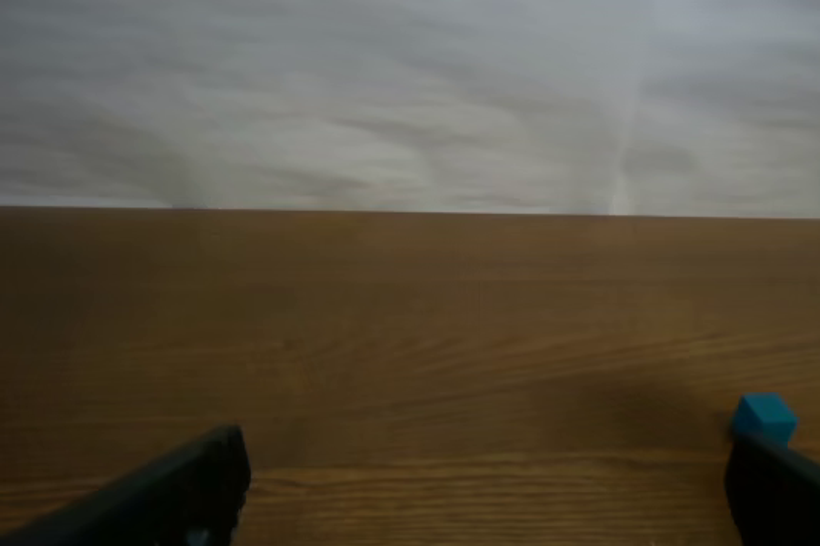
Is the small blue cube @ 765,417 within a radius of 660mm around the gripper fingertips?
Yes
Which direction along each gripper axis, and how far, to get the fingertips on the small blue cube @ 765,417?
172mm right / 150mm down / 186mm forward
